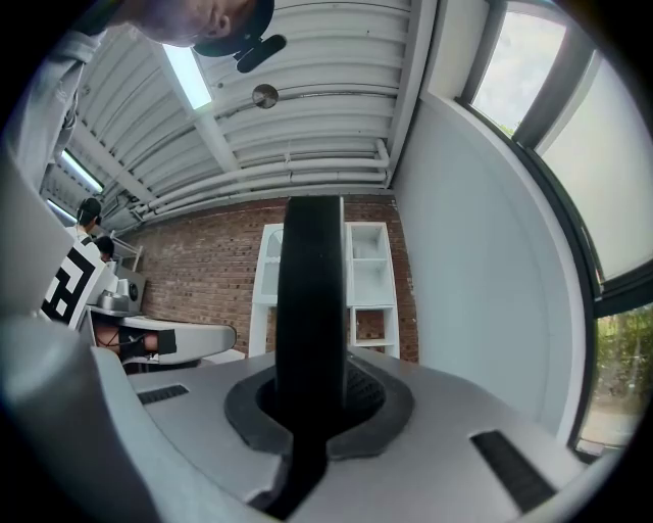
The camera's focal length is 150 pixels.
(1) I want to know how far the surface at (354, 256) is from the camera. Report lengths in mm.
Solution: 1164 millimeters.
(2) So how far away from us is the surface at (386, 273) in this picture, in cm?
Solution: Its depth is about 114.0 centimeters.
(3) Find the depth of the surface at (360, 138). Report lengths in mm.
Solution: Around 1474 millimeters.
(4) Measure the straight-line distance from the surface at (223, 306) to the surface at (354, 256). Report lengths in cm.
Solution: My estimate is 137.8 centimeters.
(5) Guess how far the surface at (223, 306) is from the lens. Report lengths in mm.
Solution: Around 1370 millimeters.
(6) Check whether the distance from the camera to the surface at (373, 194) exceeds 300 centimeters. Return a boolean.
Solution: False
